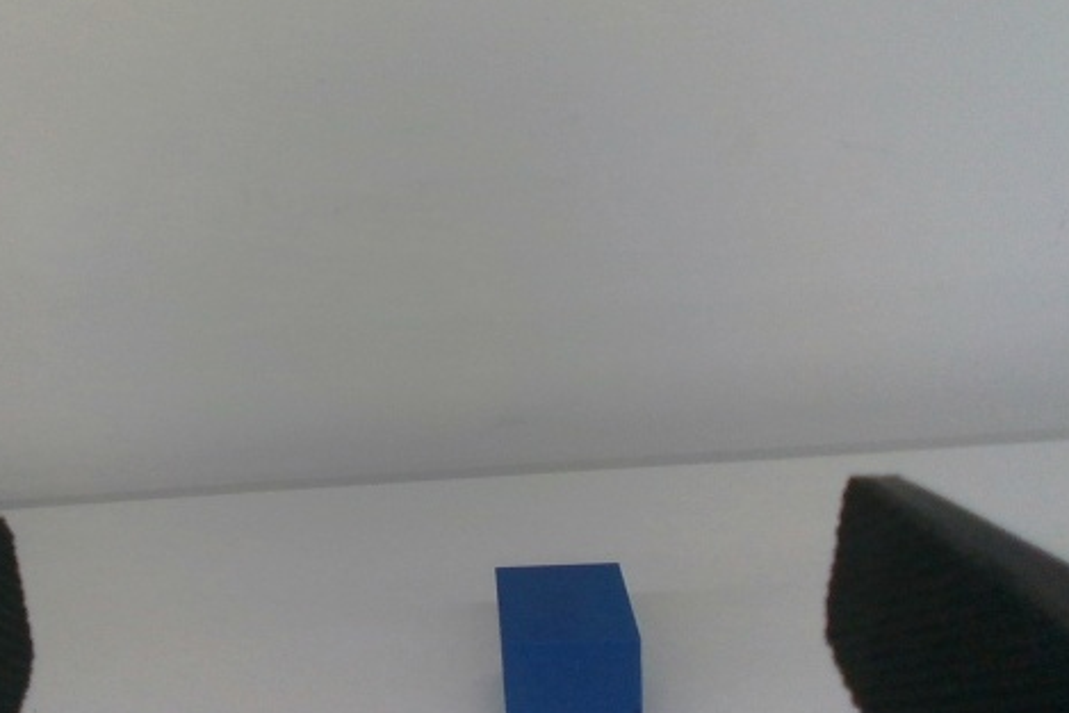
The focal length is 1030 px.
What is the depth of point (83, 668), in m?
0.45
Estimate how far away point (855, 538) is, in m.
0.11
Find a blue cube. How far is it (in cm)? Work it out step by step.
Position in the image: (564, 609)
Opposite edges: (502, 652), (639, 646)
Size in pixels = √((639 - 502)² + (652 - 646)²) = 137 px
Actual size ≈ 4.7 cm
Depth = focal length · actual size / size in pixels = 1030 · 4.7 / 137 = 35.3 cm
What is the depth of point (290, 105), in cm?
56.3
